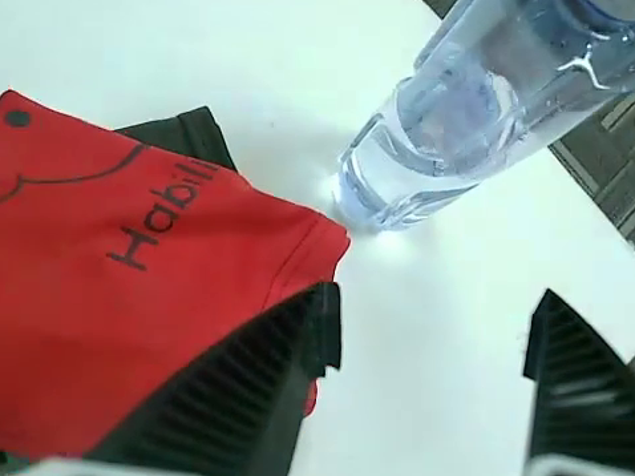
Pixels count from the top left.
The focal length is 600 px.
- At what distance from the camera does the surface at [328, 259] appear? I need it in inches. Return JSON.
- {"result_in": 11.6}
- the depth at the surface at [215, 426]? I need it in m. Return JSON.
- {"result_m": 0.094}
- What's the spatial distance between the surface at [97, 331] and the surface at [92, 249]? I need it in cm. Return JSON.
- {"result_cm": 3.4}
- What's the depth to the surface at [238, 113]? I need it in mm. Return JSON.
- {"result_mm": 350}
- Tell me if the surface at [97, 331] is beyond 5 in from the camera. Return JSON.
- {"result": true}
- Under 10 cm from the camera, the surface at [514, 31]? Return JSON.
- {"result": false}
